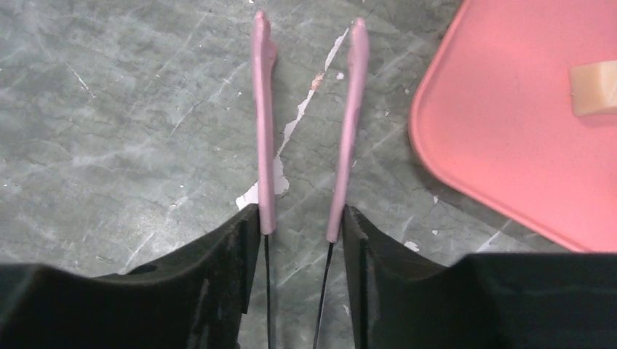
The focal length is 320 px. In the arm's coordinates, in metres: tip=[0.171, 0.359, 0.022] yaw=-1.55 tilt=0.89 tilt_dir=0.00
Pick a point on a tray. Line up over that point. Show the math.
Tray: pixel (524, 153)
Spot straight below the gripper: (302, 209)
Offset right in the picture ≈ 0.118 m
Offset up in the picture ≈ 0.030 m
Picture right, in the arm's axes = (cos(yaw), sin(yaw)) = (cos(-1.55), sin(-1.55)) = (0.021, -1.000)
Picture up, in the arm's axes = (-sin(yaw), cos(yaw)) = (1.000, 0.021)
Move = offset right × picture right + offset up × picture up = 0.118 × (0.021, -1.000) + 0.030 × (1.000, 0.021) = (0.032, -0.117) m
New position = tip + move = (0.171, 0.359) + (0.032, -0.117) = (0.203, 0.242) m
Distance to move = √(0.032² + (-0.117)²) = 0.121 m
Lined up before the move (within 0.02 m)? 0.121 ≥ 0.02, so no
